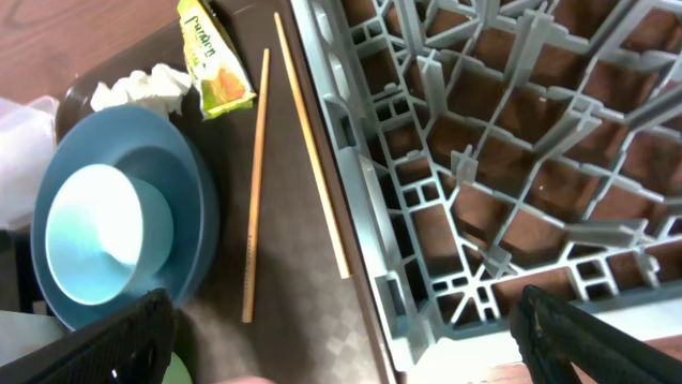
The z-distance from the camera to the tissue near (139, 89) is 339 mm.
The distance from the camera to the chopsticks near (257, 192) is 298 mm.
Of the surface at (396, 265) and the pale-blue bowl near (101, 229), the one farther from the camera is the pale-blue bowl near (101, 229).
The estimated depth of the wrapper near (214, 63) from the camera is 305 mm.
The surface at (206, 62) is at a depth of 310 mm.
